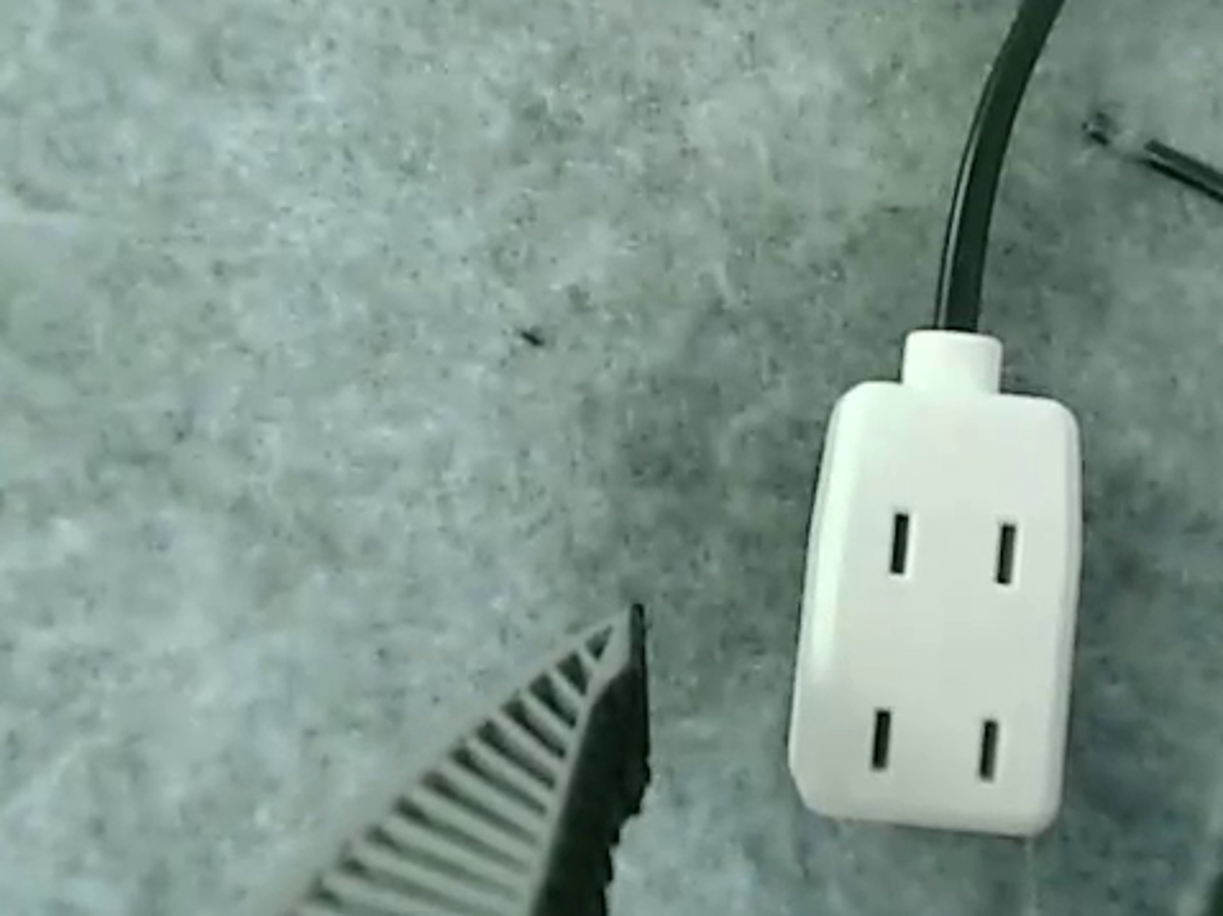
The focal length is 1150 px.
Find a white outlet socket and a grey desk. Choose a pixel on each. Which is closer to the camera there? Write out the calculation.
White outlet socket: at (940, 607), depth ≈ 12.2 cm
Grey desk: at (290, 211), depth ≈ 15.1 cm
Depths: 12.2 < 15.1
Closer: white outlet socket
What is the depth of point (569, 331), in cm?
15.0
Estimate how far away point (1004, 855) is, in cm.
14.7
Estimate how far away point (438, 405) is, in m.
0.149
